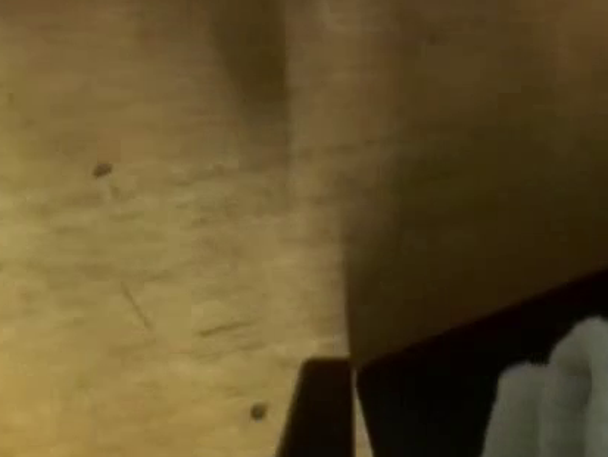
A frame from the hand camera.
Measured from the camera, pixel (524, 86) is 21.5 centimetres away.
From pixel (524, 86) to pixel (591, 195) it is 3.1 centimetres.
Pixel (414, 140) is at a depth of 21.8 centimetres.
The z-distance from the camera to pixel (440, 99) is 21.4 centimetres.
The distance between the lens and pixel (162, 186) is 21.7 centimetres.
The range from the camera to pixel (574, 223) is 23.1 centimetres.
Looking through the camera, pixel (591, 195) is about 22.9 centimetres away.
